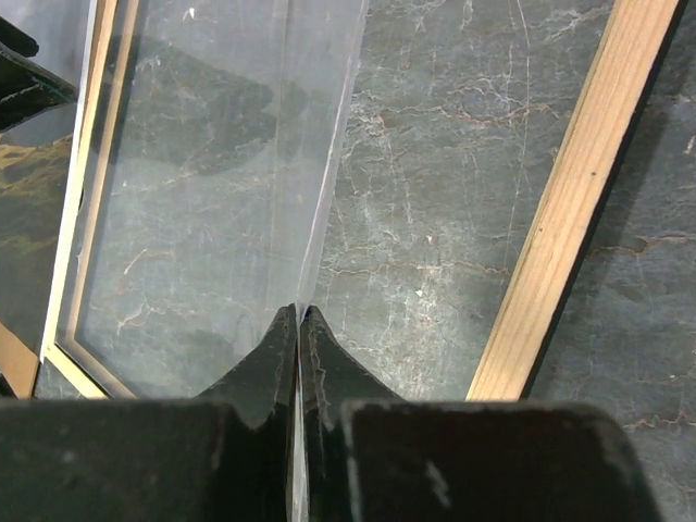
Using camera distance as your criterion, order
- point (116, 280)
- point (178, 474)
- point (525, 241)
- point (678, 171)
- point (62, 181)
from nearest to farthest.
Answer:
point (178, 474) → point (678, 171) → point (525, 241) → point (116, 280) → point (62, 181)

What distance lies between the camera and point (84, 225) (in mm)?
363

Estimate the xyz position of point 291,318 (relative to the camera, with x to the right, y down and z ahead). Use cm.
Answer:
(-1.5, 1.5, 12.6)

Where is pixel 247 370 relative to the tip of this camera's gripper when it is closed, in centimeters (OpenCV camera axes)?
(-0.4, 0.4, -5.8)

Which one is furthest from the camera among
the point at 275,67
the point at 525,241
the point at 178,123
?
the point at 178,123

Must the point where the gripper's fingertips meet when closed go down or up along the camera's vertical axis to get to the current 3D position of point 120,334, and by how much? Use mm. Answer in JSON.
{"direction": "down", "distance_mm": 37}

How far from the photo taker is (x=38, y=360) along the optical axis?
1.304 feet

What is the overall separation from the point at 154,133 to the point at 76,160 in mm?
103

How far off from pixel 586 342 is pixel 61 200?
39.7cm

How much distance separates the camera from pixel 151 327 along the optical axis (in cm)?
31.3

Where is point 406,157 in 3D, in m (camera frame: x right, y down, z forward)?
(0.026, -0.047, 0.215)

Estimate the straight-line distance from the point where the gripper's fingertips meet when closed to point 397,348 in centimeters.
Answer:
8.0

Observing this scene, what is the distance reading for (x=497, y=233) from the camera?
194 millimetres

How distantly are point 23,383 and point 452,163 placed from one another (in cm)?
43.7

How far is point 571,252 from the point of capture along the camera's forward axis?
0.173 m

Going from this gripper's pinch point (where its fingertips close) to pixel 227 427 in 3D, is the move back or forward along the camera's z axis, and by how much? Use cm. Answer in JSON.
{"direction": "back", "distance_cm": 11.4}

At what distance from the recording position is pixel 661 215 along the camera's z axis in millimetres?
166

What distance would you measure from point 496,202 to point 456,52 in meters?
0.067

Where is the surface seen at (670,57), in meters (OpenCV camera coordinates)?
(0.106, -0.068, 0.166)

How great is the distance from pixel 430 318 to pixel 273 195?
109 mm

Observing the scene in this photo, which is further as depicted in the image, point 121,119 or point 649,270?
point 121,119

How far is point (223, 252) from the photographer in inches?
10.90

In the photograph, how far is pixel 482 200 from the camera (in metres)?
0.197

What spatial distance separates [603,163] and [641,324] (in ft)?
0.185

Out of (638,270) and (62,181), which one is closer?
(638,270)

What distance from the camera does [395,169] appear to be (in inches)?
8.58

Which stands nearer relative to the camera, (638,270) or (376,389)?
(376,389)
